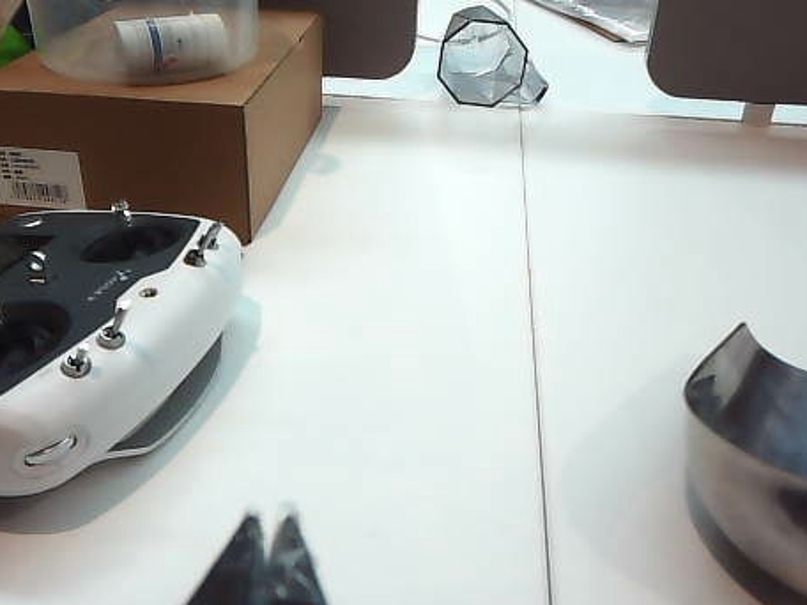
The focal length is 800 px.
### Straight-line distance, gripper fingertips to the box @ (206,147)? Reply in plain English.
Measured at the fingertips, my distance to the box @ (206,147) is 38.7 centimeters.

